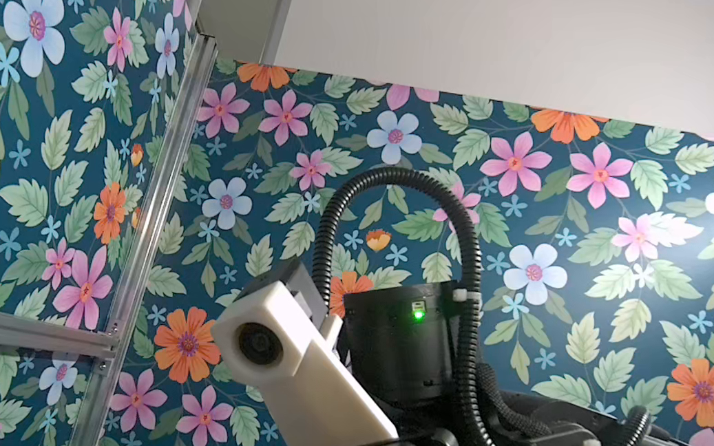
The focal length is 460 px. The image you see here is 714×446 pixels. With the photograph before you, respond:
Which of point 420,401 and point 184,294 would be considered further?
point 184,294

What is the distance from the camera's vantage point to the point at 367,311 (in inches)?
10.45

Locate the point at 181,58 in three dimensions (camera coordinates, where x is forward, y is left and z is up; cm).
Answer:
(80.2, 30.7, 26.1)

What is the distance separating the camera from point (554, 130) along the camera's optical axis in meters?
0.848

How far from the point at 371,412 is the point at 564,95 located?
32.58 inches

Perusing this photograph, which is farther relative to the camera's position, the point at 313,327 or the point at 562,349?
the point at 562,349

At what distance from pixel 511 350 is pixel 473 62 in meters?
0.478

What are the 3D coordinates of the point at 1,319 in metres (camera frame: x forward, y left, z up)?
(0.418, 0.376, -0.092)

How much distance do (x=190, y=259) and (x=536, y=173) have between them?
576 mm

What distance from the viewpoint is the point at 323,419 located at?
0.634ft

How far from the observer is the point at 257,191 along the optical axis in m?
0.800

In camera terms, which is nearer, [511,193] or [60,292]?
[60,292]

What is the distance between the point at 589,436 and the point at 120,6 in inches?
25.95

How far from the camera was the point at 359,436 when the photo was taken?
0.194m

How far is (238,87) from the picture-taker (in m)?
0.859

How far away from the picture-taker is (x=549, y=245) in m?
0.792

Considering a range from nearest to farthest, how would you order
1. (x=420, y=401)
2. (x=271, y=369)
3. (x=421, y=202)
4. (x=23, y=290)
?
(x=271, y=369) < (x=420, y=401) < (x=23, y=290) < (x=421, y=202)

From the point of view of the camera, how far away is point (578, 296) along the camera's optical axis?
2.527 ft

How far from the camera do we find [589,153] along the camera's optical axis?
83.8 centimetres

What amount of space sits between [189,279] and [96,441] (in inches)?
11.60

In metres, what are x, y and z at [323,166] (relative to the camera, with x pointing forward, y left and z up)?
(0.818, 0.065, 0.086)

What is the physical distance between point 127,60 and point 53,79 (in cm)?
15.4

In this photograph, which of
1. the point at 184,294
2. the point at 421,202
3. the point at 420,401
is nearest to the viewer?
the point at 420,401
